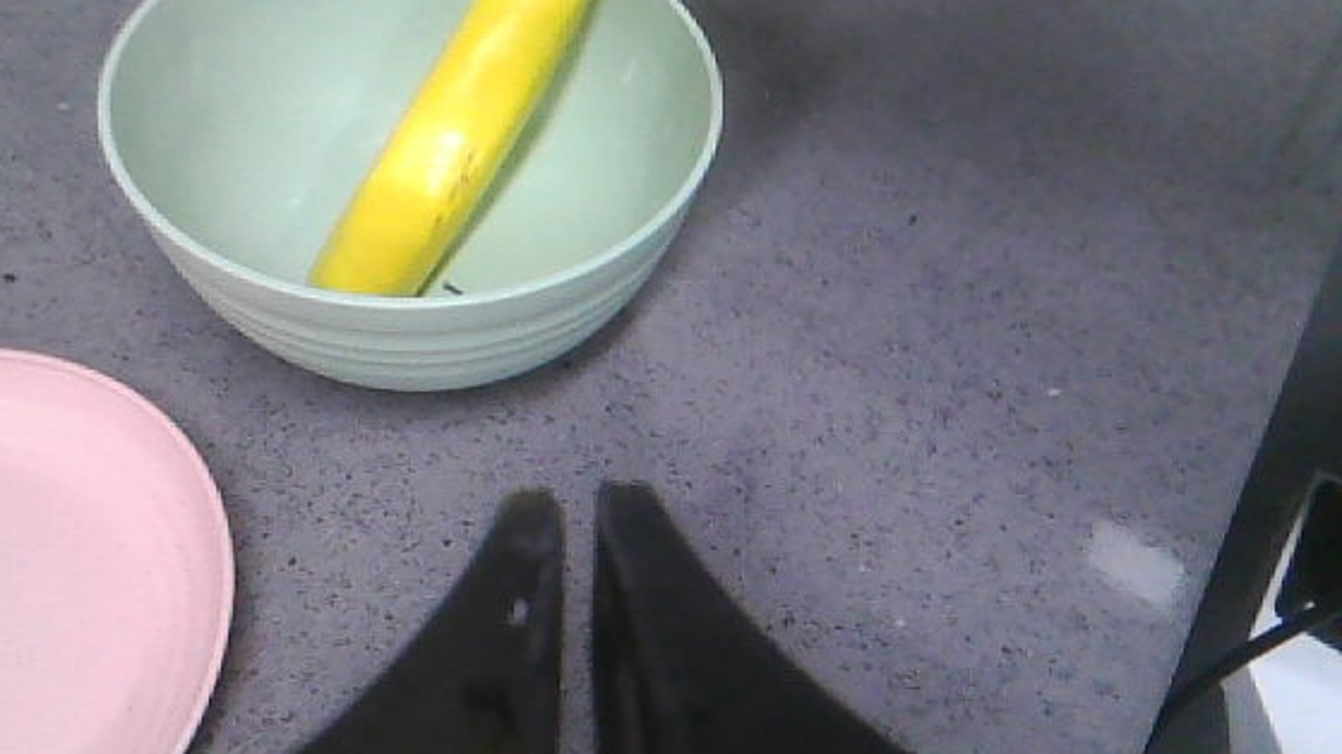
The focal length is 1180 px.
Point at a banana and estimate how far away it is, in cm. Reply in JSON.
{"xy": [447, 147], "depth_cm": 40.3}
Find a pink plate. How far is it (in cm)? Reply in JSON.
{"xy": [22, 551], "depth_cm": 35.9}
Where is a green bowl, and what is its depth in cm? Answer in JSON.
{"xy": [255, 87], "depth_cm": 44.5}
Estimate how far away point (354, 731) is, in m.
0.07
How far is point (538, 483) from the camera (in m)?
0.40
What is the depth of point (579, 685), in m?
0.11
